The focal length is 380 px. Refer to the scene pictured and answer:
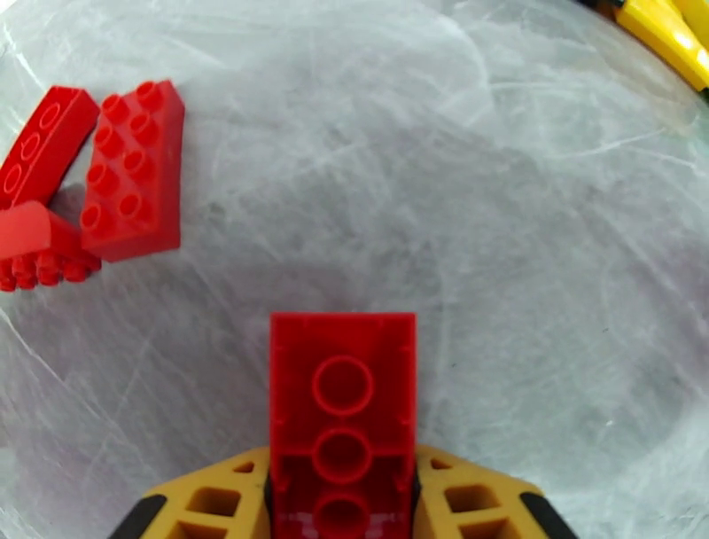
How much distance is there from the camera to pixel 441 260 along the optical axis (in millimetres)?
117

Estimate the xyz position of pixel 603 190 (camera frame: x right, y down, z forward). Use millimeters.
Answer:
(110, -37, 125)

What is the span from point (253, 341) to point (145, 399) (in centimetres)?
4.4

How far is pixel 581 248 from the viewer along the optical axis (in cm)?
11.8

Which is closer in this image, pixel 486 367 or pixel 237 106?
pixel 486 367

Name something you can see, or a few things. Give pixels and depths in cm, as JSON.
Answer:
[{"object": "bench", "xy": [550, 266], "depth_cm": 11.7}, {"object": "red brick", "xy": [342, 380], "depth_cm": 7.9}]

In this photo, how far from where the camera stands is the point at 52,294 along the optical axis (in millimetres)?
113

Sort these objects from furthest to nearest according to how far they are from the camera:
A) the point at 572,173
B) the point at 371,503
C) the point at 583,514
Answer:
the point at 572,173 > the point at 583,514 > the point at 371,503

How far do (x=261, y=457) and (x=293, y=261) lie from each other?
60 millimetres

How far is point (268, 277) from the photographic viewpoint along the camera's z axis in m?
0.115

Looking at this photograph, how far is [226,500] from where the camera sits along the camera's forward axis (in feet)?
0.222

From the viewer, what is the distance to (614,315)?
11.3 cm

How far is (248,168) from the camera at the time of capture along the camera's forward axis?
0.124m

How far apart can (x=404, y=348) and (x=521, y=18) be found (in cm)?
19.6

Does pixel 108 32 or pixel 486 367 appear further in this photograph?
pixel 108 32

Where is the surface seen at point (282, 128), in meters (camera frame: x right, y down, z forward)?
(-0.023, -0.055, 0.128)

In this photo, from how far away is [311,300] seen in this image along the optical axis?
0.114 meters

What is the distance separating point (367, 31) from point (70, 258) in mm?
153
